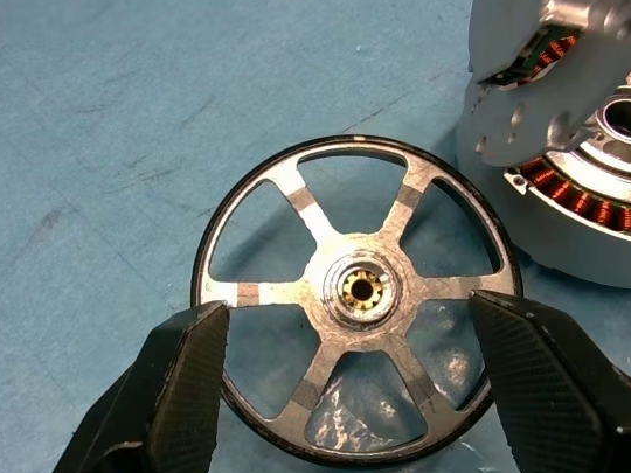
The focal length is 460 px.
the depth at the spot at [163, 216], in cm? The camera is 15.6 cm from the spot at [163, 216].
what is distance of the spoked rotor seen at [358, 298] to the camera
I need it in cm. Somewhere near 11.6 cm.
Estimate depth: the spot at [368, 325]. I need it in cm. Looks like 11.7 cm.
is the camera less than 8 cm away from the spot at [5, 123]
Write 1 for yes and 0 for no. 0
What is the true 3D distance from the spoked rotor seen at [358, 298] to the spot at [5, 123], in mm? It's about 161 mm.
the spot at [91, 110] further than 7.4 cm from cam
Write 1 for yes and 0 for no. 1
